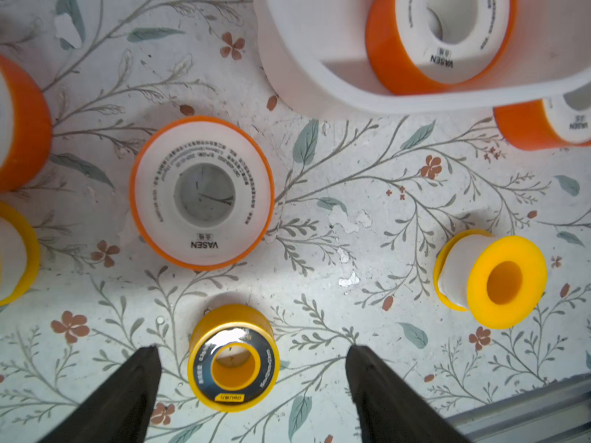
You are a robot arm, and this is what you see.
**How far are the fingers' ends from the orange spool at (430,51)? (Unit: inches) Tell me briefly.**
6.5 inches away.

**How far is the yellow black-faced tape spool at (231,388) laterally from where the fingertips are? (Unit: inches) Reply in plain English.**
0.7 inches to the left to line up with the yellow black-faced tape spool at (231,388).

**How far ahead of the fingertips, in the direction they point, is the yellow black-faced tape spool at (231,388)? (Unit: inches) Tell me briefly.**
1.0 inches.

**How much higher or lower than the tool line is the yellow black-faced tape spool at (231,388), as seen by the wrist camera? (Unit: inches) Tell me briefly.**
Moving 2.4 inches down aligns it.

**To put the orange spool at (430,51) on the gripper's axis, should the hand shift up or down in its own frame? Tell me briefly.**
You'd move up.

